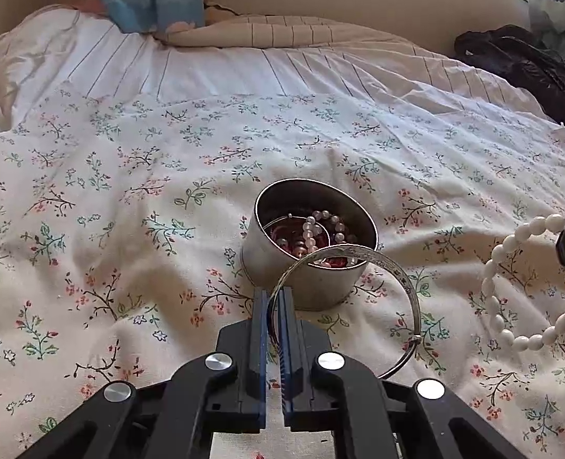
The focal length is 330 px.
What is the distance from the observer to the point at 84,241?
256 millimetres

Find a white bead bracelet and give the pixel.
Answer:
[492,265]

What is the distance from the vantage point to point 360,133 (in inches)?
17.73

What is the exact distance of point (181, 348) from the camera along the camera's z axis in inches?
7.52

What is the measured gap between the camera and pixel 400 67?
70.3cm

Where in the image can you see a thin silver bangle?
[418, 310]

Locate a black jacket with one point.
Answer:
(548, 78)

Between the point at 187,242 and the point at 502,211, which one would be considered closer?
the point at 187,242

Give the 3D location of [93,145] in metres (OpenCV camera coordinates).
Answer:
(-0.225, -0.099, 0.331)

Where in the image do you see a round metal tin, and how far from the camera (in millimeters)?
(269, 252), 217 millimeters

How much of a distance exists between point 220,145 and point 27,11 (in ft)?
2.954

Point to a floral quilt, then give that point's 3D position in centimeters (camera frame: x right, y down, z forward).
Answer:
(58, 242), at (-19.5, 1.3, 23.6)

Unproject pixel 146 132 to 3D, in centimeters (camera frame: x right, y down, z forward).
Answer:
(-18.5, -13.3, 40.3)

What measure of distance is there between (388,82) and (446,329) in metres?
0.600

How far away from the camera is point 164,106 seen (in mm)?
453

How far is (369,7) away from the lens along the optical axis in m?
0.886

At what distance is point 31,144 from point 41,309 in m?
0.284

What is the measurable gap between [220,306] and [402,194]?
0.217 metres

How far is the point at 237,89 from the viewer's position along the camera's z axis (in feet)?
1.854

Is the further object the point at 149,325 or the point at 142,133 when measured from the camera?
the point at 142,133

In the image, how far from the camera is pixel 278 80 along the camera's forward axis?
1.978 feet

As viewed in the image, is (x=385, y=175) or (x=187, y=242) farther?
(x=385, y=175)
